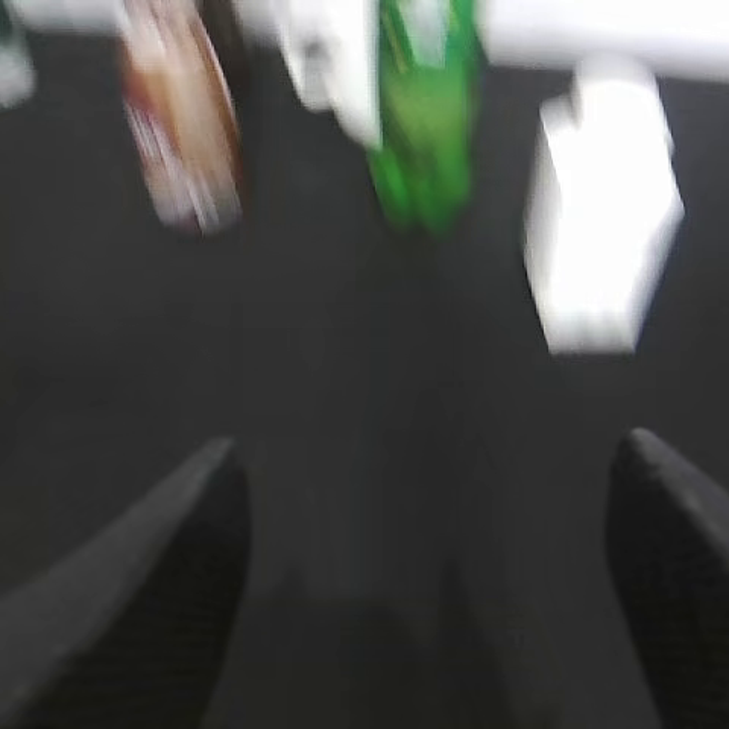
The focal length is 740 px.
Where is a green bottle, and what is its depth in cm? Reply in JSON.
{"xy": [429, 38], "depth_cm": 34.8}
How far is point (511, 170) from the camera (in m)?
0.457
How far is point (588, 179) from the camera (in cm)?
32.1
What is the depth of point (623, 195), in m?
0.315
